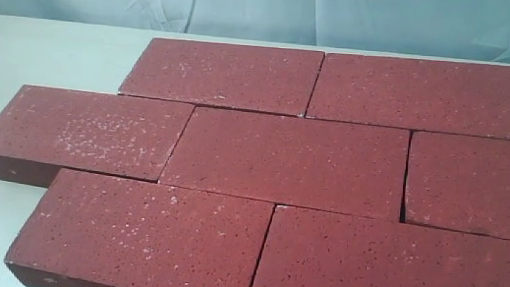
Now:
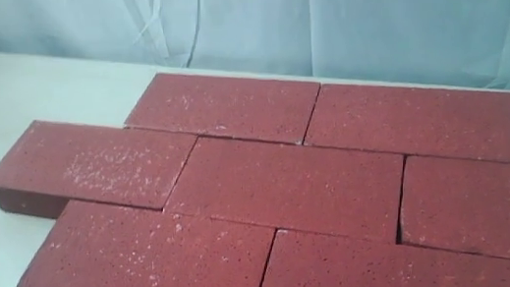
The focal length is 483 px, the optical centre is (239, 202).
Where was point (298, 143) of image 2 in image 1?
[300, 115]
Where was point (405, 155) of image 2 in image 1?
[411, 131]
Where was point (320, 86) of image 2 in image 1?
[324, 56]
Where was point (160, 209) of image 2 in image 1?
[155, 181]
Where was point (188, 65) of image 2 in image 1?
[185, 30]
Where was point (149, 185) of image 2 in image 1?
[144, 155]
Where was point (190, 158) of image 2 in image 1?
[187, 128]
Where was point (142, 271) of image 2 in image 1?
[136, 244]
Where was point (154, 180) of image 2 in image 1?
[149, 150]
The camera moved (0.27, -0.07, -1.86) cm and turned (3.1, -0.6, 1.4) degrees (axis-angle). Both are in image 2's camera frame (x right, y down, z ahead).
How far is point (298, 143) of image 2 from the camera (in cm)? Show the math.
Same point in image 1: (300, 115)
Lens distortion: small
With the camera's turn undone = (300, 115) rotated by (-3.1, 0.6, -1.4) degrees = (303, 140)
Parallax in x = 303 − 298 = 5 px, too small to triangulate
Depth ≈ 55.1 cm
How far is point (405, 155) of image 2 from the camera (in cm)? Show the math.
Same point in image 1: (411, 131)
Lens distortion: small
With the camera's turn undone = (411, 131) rotated by (-3.1, 0.6, -1.4) degrees = (414, 153)
Parallax in x = 414 − 405 = 9 px, too small to triangulate
Depth ≈ 51.8 cm
